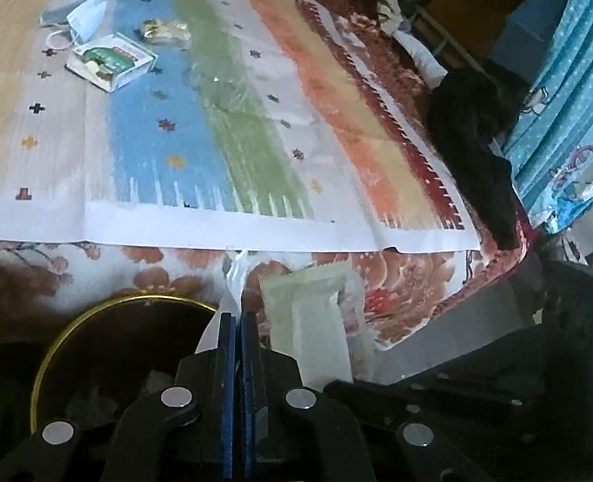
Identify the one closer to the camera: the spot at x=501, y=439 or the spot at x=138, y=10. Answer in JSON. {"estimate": "spot at x=501, y=439"}
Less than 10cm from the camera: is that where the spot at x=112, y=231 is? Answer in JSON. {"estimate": false}
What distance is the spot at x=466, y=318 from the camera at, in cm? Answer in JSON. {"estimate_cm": 175.5}
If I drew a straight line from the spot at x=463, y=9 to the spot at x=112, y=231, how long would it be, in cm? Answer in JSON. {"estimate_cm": 134.3}
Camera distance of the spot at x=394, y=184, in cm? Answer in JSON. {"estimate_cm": 60.0}
